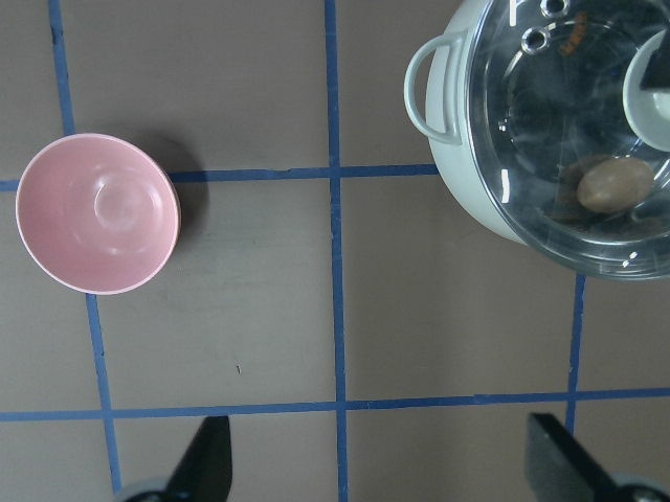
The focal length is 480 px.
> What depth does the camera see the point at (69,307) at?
48 cm
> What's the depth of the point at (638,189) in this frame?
34 cm
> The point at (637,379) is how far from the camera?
50 cm
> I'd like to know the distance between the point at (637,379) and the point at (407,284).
26 cm
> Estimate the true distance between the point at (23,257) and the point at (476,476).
51 cm
